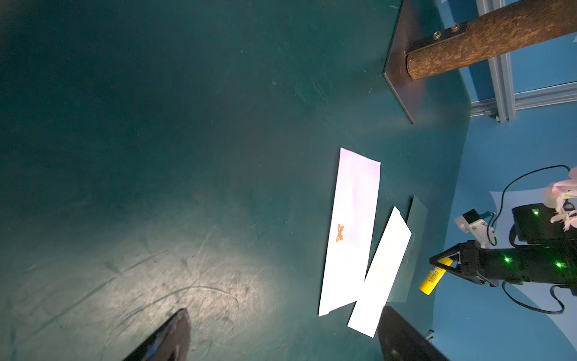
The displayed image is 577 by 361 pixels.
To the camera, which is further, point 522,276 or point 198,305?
point 522,276

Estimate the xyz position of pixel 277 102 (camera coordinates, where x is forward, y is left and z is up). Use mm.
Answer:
(203, 8, 84)

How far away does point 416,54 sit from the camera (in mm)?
338

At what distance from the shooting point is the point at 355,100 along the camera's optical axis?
27.9 cm

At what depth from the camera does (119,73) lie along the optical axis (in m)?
0.129

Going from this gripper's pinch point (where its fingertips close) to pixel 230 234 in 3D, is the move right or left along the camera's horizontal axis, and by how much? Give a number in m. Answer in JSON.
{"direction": "left", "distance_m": 0.051}

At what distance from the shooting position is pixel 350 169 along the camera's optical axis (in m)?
0.287

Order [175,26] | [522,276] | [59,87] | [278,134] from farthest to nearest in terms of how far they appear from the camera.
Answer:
[522,276]
[278,134]
[175,26]
[59,87]

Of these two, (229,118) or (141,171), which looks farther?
(229,118)

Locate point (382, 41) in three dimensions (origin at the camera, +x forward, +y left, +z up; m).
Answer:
(0.301, -0.145, 0.211)

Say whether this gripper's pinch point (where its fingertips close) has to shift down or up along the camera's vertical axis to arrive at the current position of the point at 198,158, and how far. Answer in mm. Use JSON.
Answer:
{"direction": "up", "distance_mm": 76}

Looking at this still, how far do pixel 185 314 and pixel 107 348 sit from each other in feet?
0.362

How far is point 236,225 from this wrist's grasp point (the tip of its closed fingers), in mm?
108

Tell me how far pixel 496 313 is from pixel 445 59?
664 millimetres

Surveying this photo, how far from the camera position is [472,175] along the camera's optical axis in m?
0.642

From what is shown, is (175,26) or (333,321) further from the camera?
(333,321)

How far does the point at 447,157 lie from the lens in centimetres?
55.0

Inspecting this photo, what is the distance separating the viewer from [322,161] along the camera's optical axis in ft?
0.826

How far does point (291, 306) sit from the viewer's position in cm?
24.7

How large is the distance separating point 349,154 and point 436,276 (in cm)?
38.9

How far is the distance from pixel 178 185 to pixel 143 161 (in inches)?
1.07

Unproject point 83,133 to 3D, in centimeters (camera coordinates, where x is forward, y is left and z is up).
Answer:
(12.2, 12.3, 3.4)

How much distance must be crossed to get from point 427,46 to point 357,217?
0.284 meters

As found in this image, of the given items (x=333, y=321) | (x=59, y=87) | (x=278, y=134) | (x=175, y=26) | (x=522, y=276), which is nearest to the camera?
(x=59, y=87)

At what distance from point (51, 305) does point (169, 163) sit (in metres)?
0.105

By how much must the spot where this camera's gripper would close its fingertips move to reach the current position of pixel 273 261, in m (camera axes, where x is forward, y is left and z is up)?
(0.127, 0.013, -0.021)

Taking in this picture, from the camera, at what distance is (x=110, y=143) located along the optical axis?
130 mm
